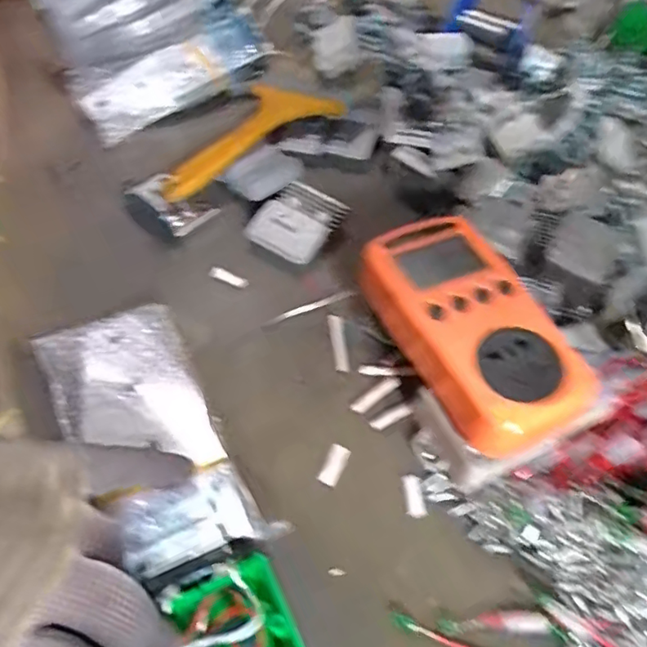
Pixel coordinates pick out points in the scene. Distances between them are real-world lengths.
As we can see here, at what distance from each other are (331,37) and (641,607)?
41.3 cm

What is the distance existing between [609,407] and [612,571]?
0.078 m

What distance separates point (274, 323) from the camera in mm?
342

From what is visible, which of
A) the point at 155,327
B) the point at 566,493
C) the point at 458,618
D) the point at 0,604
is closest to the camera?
the point at 0,604

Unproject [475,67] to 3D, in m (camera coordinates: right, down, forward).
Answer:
(0.138, -0.232, 0.503)

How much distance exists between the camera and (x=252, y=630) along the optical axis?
220mm

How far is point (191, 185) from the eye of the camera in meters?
0.374

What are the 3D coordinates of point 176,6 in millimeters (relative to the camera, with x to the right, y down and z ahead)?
(-126, -271, 475)

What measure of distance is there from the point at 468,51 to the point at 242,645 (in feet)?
1.617

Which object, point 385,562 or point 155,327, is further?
point 155,327

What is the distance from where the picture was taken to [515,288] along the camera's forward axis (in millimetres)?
283

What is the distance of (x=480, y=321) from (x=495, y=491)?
88 millimetres

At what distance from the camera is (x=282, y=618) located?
0.744 ft

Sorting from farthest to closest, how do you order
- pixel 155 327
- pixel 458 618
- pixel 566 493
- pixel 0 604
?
pixel 155 327 > pixel 566 493 > pixel 458 618 > pixel 0 604

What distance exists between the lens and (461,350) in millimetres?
262

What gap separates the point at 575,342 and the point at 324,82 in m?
0.272

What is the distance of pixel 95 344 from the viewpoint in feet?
1.011

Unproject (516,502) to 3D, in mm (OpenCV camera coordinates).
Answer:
(98, 91, 280)

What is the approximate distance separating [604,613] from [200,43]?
49.8cm

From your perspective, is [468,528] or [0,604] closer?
[0,604]

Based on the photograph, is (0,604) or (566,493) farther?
(566,493)

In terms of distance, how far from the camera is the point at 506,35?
0.492 meters

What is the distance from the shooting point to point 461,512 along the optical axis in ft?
0.919
